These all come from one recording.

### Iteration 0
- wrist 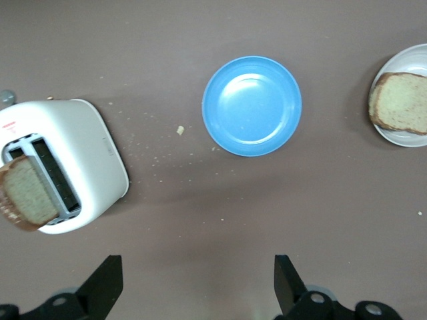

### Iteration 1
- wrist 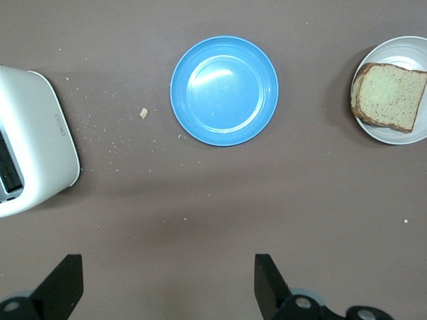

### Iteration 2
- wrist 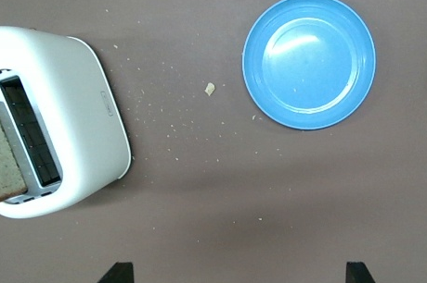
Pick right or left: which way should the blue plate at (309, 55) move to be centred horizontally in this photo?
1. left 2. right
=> 1
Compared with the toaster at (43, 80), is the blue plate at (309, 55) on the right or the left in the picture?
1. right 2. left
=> 1
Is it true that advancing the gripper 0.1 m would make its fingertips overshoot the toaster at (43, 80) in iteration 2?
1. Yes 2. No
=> 2
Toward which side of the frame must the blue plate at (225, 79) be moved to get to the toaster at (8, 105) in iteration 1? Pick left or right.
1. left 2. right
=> 1
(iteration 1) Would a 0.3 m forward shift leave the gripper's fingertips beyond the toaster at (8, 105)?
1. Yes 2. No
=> 1
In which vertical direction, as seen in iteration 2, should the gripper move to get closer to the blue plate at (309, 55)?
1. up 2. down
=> 1
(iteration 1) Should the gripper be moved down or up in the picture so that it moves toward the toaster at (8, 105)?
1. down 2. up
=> 2
